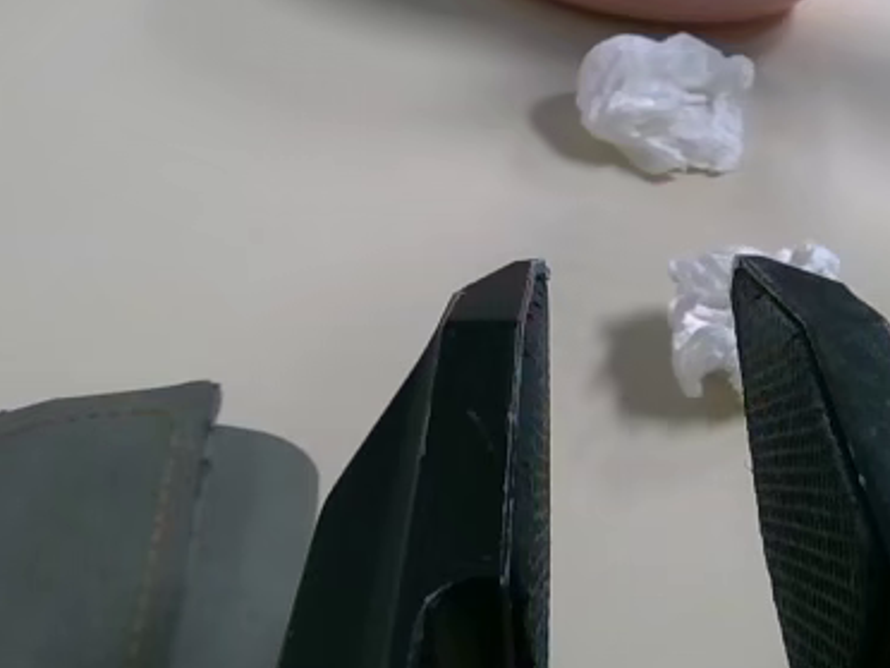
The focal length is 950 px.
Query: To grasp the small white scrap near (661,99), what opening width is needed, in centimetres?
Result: My estimate is 5.7 centimetres.
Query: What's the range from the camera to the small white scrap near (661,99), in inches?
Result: Around 12.6 inches.
